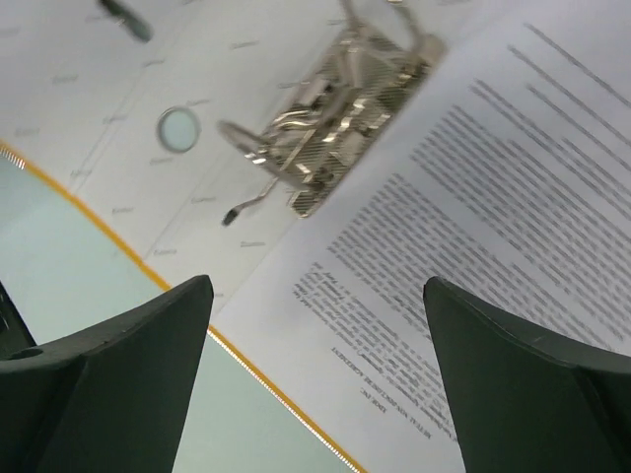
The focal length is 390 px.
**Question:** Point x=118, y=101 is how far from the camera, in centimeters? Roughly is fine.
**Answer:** 25 cm

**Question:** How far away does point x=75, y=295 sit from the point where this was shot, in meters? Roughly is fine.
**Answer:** 0.27 m

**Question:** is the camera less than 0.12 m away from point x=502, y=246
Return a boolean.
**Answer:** false

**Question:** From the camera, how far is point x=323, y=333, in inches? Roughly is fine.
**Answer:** 9 in

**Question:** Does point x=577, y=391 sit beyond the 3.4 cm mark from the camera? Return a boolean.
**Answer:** true

